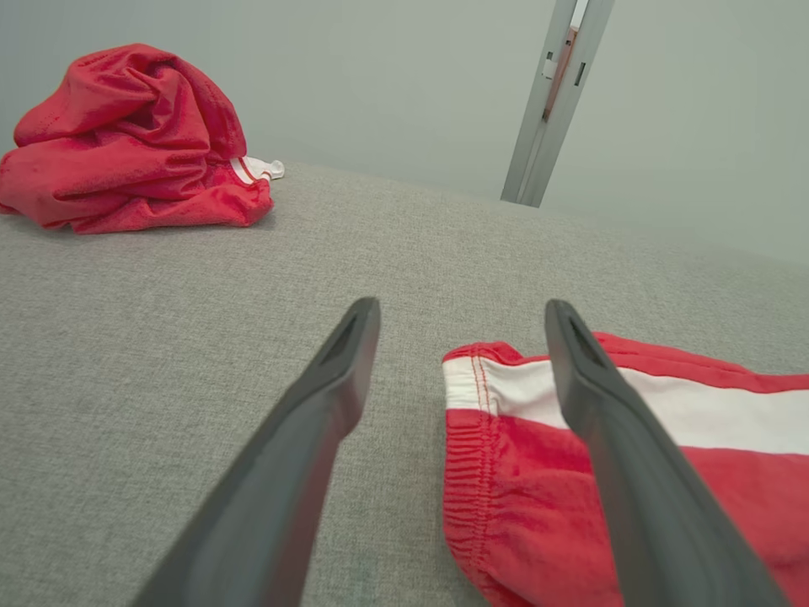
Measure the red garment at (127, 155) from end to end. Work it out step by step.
Physical span ≈ 12.9 cm
Opposite edges: (122, 46), (131, 229)
Span in the image = √((131 - 122)² + (229 - 46)²) = 183 px
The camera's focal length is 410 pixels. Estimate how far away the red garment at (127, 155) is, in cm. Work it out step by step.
Distance = focal length · physical span / span in the image = 410 · 12.9 / 183 = 28.9 cm
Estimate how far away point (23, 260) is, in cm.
24.6
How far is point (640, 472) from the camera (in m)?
0.064
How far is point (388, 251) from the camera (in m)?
0.319
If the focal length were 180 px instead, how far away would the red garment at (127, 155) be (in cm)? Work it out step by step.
Distance = focal length · physical span / span in the image = 180 · 12.9 / 183 = 12.7 cm
